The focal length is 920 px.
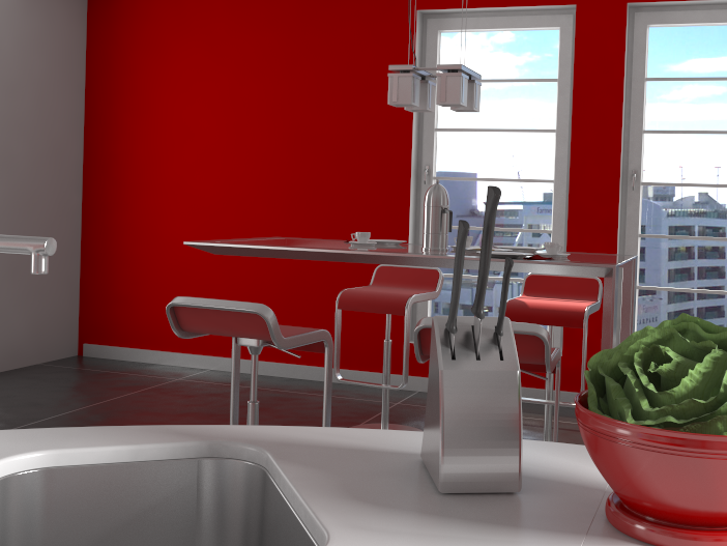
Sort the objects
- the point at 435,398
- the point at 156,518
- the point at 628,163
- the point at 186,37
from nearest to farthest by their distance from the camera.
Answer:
the point at 435,398, the point at 156,518, the point at 628,163, the point at 186,37

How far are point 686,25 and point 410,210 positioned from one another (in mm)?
1996

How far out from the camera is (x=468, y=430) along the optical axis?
98 cm

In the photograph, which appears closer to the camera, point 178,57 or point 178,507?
point 178,507

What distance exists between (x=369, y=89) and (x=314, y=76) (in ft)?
1.31

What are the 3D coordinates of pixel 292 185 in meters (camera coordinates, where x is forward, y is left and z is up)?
(6.09, 0.47, 0.58)

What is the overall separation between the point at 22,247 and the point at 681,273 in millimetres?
4888

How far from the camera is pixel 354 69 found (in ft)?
19.3

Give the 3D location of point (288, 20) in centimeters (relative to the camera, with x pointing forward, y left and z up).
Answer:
(603, 50, 167)

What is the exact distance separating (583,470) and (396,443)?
240 millimetres

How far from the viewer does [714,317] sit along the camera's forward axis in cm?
526

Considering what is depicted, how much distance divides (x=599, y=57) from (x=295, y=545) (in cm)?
482

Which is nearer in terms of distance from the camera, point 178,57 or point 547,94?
point 547,94

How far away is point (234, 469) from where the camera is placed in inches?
46.2

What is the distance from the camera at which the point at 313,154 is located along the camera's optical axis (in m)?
6.02

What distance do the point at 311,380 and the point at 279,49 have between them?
2.20 metres

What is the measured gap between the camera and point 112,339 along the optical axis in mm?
6692

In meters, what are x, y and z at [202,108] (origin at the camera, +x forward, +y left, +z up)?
(6.31, 1.10, 1.13)

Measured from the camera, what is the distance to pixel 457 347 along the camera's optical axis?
3.32 feet

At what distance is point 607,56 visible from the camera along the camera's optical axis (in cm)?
528

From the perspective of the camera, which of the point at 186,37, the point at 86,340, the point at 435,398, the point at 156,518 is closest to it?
the point at 435,398

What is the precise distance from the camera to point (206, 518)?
1.18m

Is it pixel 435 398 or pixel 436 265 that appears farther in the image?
pixel 436 265
